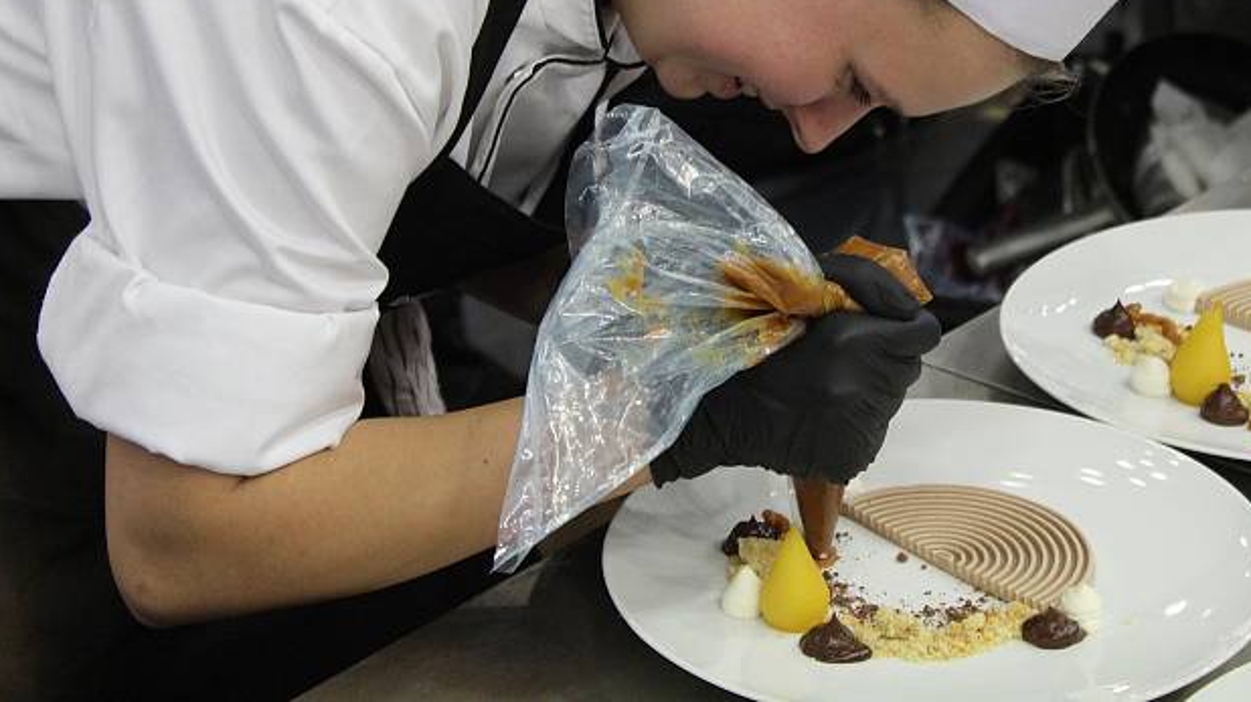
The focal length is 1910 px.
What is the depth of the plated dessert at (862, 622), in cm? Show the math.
Endpoints: (727, 581), (1091, 569)
Actual size ≈ 22.7 cm
Size in the image = √((1091 − 727)² + (581 − 569)²) = 364 px
Distance = focal length × actual size / size in the image = 1910 × 22.7 / 364 = 119.1 cm
